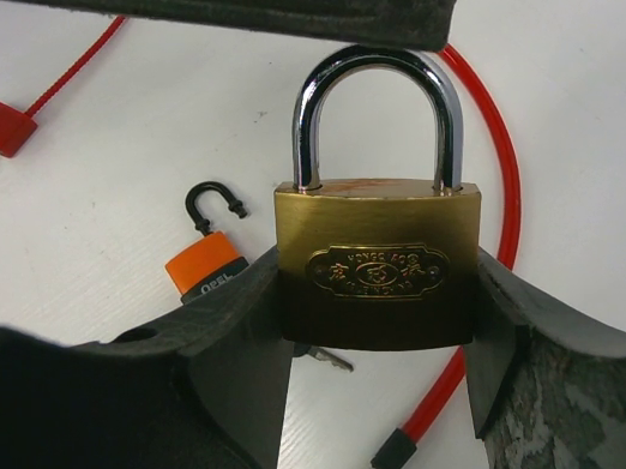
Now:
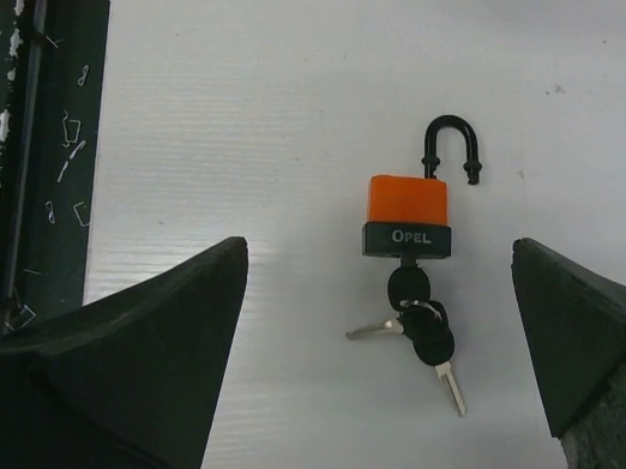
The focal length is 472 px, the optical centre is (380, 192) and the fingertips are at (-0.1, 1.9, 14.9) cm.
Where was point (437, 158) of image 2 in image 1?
[205, 220]
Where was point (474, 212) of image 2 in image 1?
[259, 233]
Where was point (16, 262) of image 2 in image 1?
out of view
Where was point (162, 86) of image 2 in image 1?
out of view
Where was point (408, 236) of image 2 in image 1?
[213, 284]
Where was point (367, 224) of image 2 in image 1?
[182, 297]
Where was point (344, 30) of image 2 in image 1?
[81, 186]
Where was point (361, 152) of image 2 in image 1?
[152, 257]
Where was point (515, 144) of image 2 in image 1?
[257, 170]
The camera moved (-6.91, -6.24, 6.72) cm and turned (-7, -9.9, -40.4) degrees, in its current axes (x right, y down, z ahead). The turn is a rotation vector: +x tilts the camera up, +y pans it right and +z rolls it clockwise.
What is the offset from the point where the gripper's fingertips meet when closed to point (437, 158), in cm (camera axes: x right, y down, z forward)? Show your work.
In image 1: (205, 220)
Lens distortion: small
With the camera's turn undone = (205, 220) rotated by (7, 9.9, 40.4) degrees = (327, 77)
Parallax in x = 327 − 437 = -110 px
Pixels from centre = 327 − 380 = -53 px
Depth = (focal length × move right − pixels from centre × move ahead) / parallax = (472 × (-6.91) − (-53) × 6.72) / (-110) = (-3261.52 − (-356.16)) / (-110) = -2905.36 / (-110) = 26.4 cm
Right of the camera = (x − centre x) × depth / focal length = (437 − 380) × 26.4 / 472 = 3.2 cm
Down from the camera = (y − centre y) × depth / focal length = (158 − 192) × 26.4 / 472 = -1.9 cm
From the fingertips = (right, down, depth) − fingertips = (3.2, -1.9, 26.4) − (-0.1, 1.9, 14.9) = (3.3, -3.8, 11.5) cm
Between the fingers? no
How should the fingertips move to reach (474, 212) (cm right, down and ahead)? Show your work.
In image 1: (259, 233)
Lens distortion: small
With the camera's turn undone = (259, 233) rotated by (7, 9.9, 40.4) degrees = (358, 120)
Parallax in x = 358 − 474 = -116 px
Pixels from centre = 358 − 380 = -22 px
Depth = (focal length × move right − pixels from centre × move ahead) / parallax = (472 × (-6.91) − (-22) × 6.72) / (-116) = (-3261.52 − (-147.84)) / (-116) = -3113.68 / (-116) = 26.8 cm
Right of the camera = (x − centre x) × depth / focal length = (474 − 380) × 26.8 / 472 = 5.3 cm
Down from the camera = (y − centre y) × depth / focal length = (212 − 192) × 26.8 / 472 = 1.1 cm
From the fingertips = (right, down, depth) − fingertips = (5.3, 1.1, 26.8) − (-0.1, 1.9, 14.9) = (5.4, -0.8, 11.9) cm
Between the fingers? no
